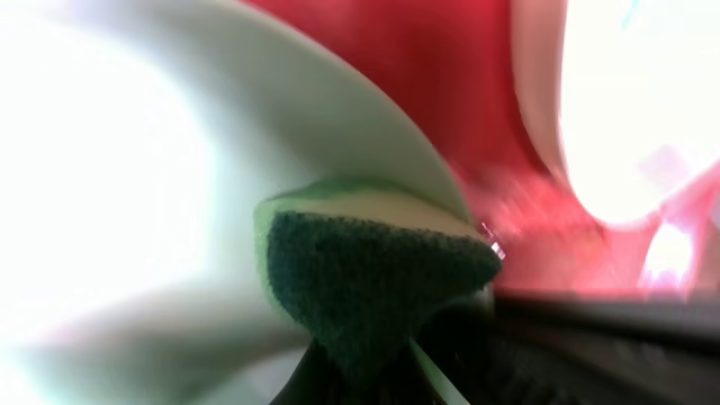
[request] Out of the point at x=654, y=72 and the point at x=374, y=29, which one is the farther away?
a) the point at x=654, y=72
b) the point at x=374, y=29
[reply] a)
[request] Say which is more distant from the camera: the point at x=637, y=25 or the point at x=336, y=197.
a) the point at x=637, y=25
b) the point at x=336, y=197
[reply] a)
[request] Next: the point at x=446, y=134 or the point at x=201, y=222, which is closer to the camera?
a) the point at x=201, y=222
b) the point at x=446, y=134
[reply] a)
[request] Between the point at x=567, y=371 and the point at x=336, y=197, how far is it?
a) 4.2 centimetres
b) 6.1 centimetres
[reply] b)
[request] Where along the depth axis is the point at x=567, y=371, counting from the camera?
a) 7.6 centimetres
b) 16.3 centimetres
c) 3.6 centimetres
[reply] a)
